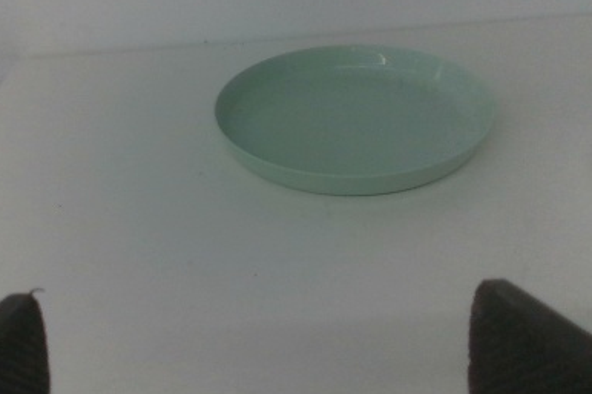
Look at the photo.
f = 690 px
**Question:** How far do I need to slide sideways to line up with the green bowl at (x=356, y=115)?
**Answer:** 80 mm to the right

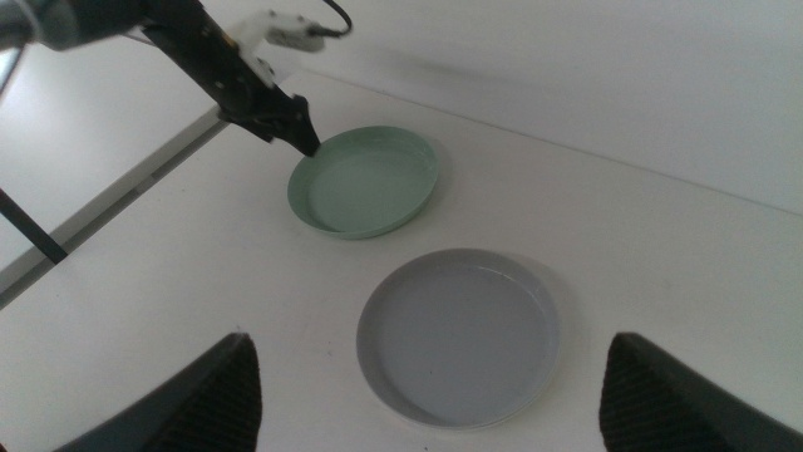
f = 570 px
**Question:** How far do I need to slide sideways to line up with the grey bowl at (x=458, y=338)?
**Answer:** 47 mm to the right

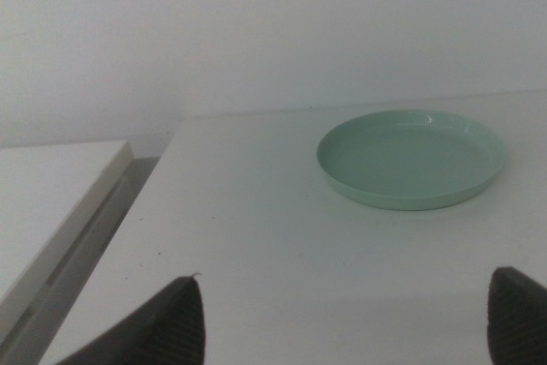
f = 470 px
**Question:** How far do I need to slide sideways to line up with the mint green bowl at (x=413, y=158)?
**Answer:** 81 mm to the right

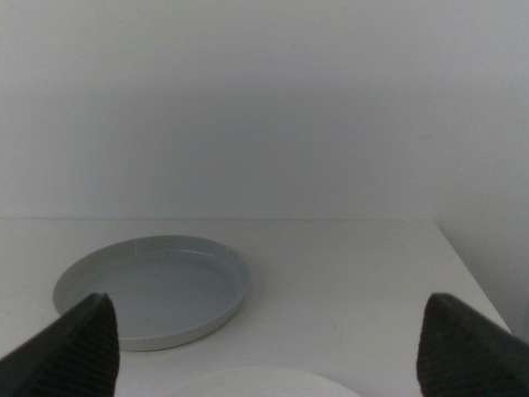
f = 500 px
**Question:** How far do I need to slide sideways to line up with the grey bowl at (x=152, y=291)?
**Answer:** 97 mm to the left

